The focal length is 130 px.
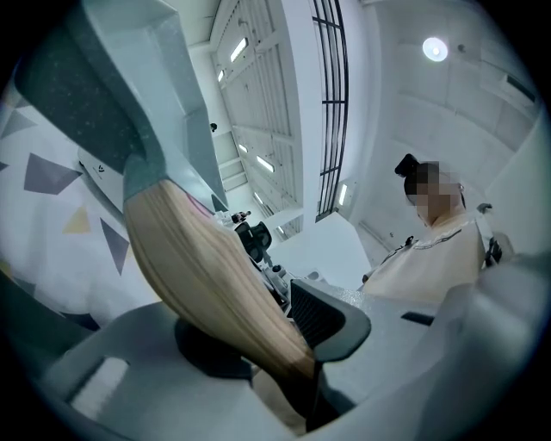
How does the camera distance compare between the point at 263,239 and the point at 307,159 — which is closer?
the point at 263,239

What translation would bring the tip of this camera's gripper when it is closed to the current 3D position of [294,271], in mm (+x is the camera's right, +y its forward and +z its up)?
(425, 2837, -1204)

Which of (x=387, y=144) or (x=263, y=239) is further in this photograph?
(x=387, y=144)

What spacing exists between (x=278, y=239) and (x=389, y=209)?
430.7cm

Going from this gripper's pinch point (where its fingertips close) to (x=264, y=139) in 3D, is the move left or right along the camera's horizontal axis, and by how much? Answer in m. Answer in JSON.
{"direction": "left", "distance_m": 0.334}

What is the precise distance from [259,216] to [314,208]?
2881 millimetres

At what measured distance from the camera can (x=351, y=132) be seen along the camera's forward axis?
2.506 meters

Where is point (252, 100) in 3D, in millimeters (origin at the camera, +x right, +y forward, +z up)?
(-642, 2841, 3307)

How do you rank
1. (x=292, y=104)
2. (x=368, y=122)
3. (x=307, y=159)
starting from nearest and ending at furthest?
1. (x=292, y=104)
2. (x=307, y=159)
3. (x=368, y=122)

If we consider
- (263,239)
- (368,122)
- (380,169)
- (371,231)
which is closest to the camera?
(263,239)

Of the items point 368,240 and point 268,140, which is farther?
point 368,240

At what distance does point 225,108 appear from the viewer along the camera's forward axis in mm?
4371

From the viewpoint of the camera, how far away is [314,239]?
3.417 m

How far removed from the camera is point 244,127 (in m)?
4.110

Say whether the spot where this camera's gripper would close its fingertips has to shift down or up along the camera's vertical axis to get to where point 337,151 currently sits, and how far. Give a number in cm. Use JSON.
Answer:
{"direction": "up", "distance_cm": 159.6}

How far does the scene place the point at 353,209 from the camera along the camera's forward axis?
4581mm

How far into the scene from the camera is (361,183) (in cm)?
375.6

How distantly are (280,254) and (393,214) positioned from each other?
4265mm

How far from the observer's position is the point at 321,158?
2550mm

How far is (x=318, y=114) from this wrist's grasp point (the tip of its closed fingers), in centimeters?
245.7

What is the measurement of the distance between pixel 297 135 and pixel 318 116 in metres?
0.465

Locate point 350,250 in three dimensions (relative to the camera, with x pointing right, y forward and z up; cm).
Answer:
(199.1, 312.3, -83.0)

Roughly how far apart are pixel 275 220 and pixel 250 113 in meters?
3.424

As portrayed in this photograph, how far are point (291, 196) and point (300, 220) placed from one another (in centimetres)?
87.1

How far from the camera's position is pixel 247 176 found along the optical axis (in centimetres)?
542.7

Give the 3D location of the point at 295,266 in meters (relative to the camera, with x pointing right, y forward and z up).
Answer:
(0.484, 3.028, -1.158)

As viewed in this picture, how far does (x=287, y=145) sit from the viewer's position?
267.9 centimetres
